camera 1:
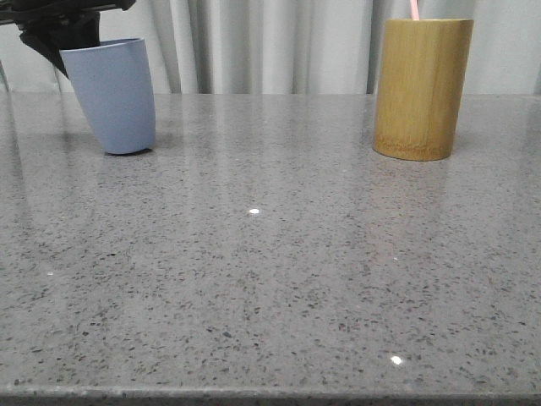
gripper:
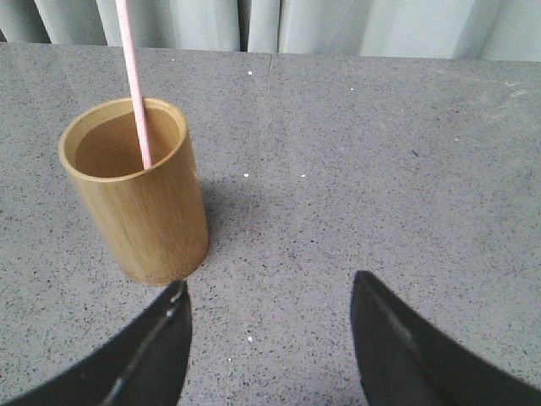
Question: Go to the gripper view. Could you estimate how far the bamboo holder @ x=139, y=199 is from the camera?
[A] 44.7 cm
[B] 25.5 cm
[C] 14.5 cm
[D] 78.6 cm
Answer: B

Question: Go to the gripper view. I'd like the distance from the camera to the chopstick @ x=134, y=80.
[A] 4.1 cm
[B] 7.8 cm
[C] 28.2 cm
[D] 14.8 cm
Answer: C

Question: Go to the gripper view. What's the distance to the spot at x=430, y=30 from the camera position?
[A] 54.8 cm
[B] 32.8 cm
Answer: A

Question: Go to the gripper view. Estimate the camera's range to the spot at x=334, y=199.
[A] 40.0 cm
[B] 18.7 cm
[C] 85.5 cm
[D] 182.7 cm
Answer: A

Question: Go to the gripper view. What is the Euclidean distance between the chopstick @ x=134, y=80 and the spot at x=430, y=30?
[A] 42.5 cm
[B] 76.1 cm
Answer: A

